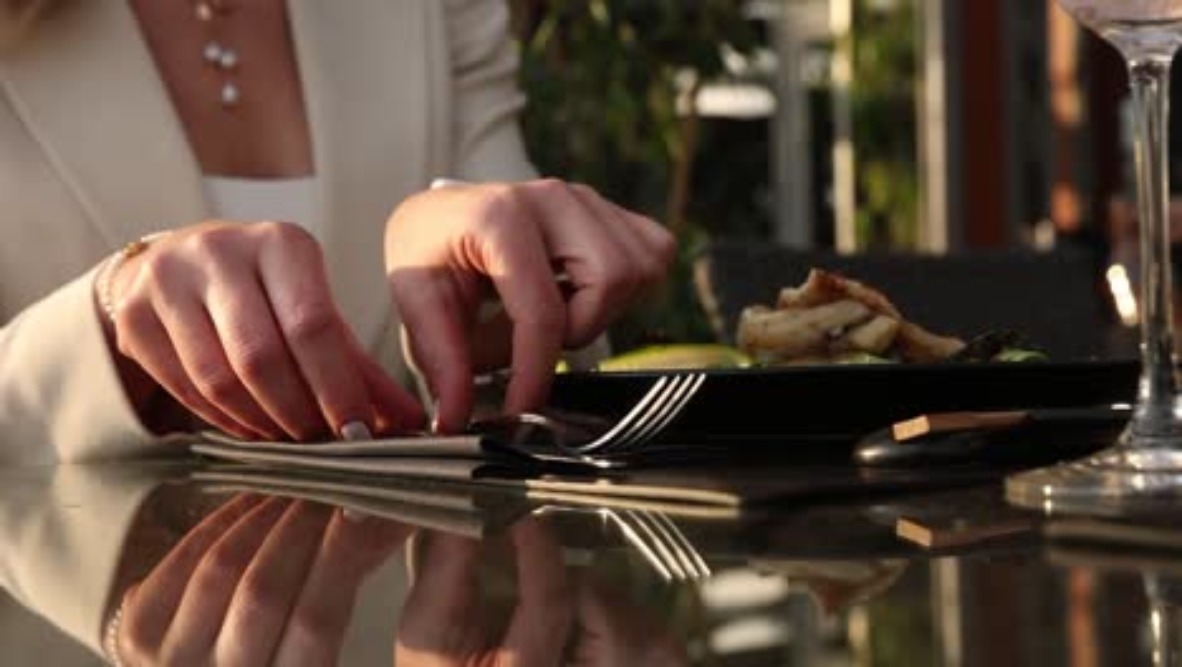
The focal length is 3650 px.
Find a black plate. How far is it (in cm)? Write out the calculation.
Position in the image: (849, 397)
Opposite edges: (556, 402), (1132, 382)
Span in pixels = √((1132 − 556)² + (402 − 382)²) = 576 px
Actual span ≈ 26.4 cm
Distance = focal length × actual span / span in pixels = 3650 × 26.4 / 576 = 167.3 cm
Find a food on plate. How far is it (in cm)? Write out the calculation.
Position in the image: (854, 329)
Opposite edges: (741, 317), (1041, 357)
Span in pixels = √((1041 − 741)² + (357 − 317)²) = 303 px
Actual span ≈ 15.4 cm
Distance = focal length × actual span / span in pixels = 3650 × 15.4 / 303 = 185.5 cm
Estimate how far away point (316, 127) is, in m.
2.695
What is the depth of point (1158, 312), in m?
1.458
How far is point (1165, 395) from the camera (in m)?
1.443
